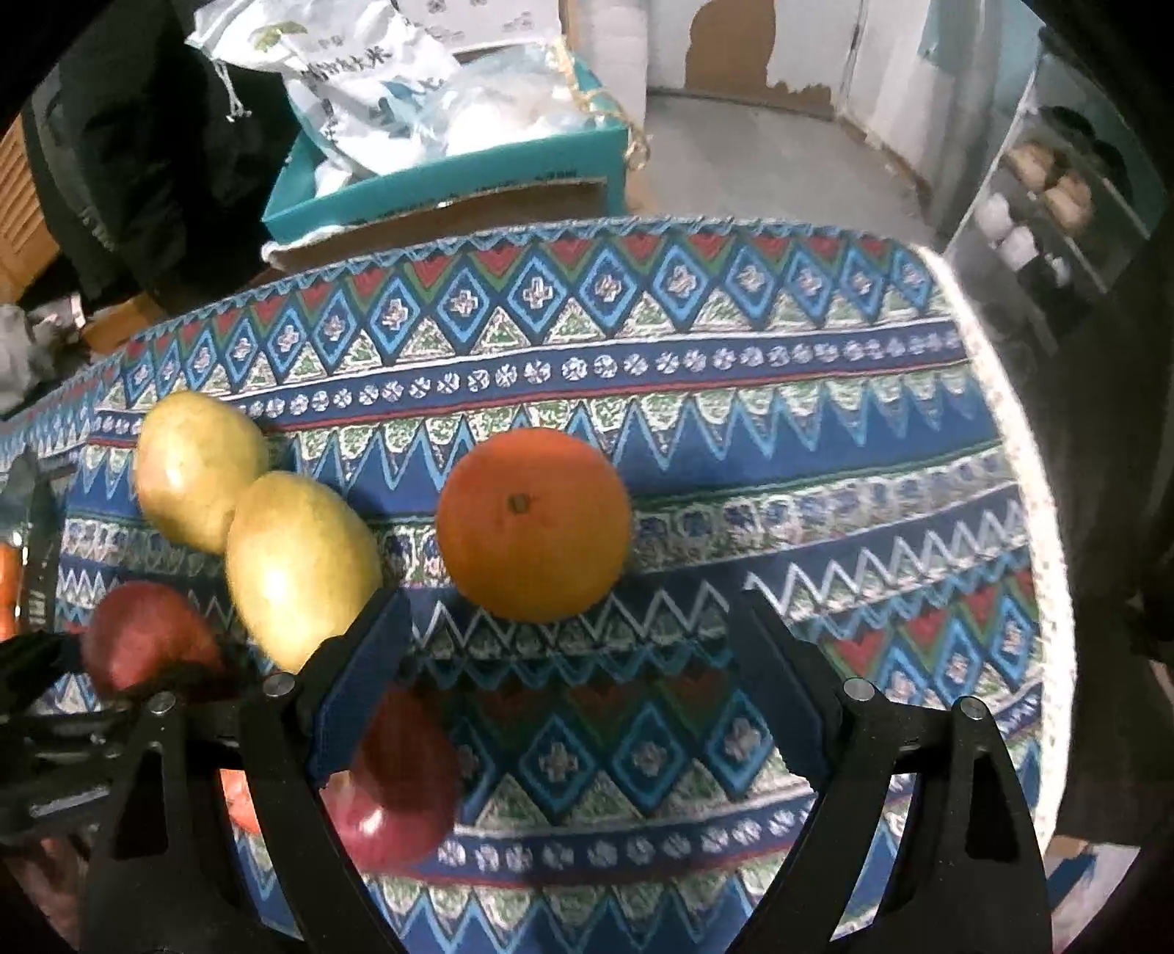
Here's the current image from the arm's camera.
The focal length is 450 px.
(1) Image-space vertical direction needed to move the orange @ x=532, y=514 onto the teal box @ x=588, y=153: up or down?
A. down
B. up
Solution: B
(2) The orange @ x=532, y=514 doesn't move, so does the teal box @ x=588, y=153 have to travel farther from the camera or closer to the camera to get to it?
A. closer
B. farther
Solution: A
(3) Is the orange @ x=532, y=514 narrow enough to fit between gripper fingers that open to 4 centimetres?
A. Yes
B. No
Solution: B
